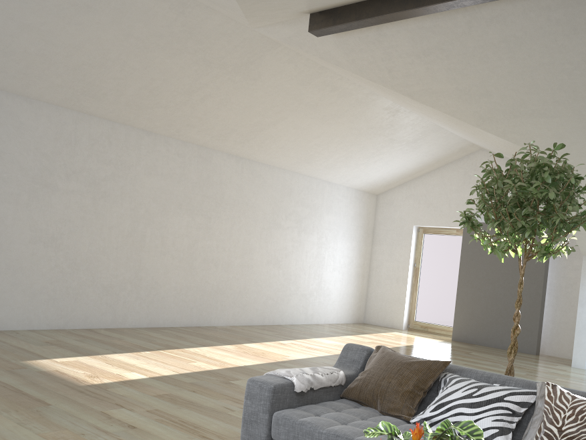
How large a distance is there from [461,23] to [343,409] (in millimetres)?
3927

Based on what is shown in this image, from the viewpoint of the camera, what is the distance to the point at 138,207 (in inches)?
336

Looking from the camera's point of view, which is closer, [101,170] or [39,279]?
[39,279]

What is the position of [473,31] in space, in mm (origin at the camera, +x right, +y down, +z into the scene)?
(1682, -1748, 5556)

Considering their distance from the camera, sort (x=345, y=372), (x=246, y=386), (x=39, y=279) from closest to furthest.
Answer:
(x=246, y=386) < (x=345, y=372) < (x=39, y=279)

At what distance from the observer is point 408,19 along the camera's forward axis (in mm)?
5753

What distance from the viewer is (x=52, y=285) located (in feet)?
25.2

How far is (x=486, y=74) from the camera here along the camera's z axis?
6004 mm

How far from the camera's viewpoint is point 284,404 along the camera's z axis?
3.05m

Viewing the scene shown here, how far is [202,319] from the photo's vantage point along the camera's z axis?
9388 mm

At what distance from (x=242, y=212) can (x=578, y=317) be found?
558 cm

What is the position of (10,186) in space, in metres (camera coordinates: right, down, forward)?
(-3.29, -0.38, 7.31)

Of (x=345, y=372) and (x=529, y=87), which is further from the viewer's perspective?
(x=529, y=87)

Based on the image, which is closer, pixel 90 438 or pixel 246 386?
pixel 246 386

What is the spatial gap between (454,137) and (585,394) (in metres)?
8.26

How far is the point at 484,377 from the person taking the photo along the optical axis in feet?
10.0

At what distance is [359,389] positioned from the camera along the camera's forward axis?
3.27m

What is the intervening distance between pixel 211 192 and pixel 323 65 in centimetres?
292

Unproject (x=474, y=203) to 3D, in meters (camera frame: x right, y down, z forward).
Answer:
(1.15, -0.11, 3.70)

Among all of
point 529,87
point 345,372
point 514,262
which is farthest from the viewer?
point 514,262

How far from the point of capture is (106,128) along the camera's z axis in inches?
322

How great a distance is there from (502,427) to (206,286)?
7.18m

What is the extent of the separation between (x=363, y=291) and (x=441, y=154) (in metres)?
3.32
